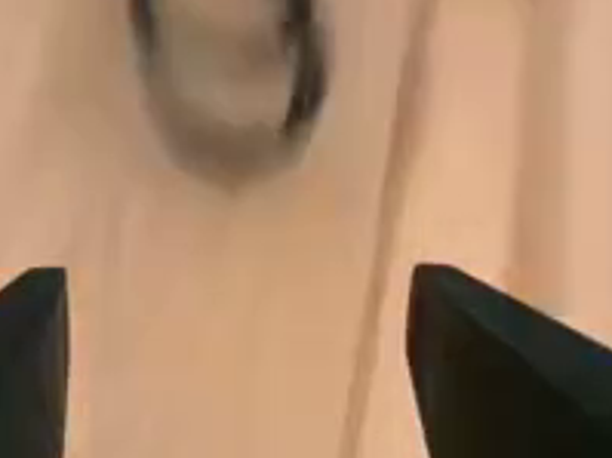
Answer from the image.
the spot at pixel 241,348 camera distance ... 256 millimetres.
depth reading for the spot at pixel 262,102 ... 283 millimetres.
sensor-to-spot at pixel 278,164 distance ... 279 millimetres.
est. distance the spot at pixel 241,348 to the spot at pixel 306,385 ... 20 millimetres.
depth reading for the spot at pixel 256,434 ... 250 millimetres.
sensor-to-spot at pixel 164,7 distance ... 276 millimetres.
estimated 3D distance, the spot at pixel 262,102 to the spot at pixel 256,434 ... 92 millimetres.
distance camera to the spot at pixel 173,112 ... 267 millimetres.
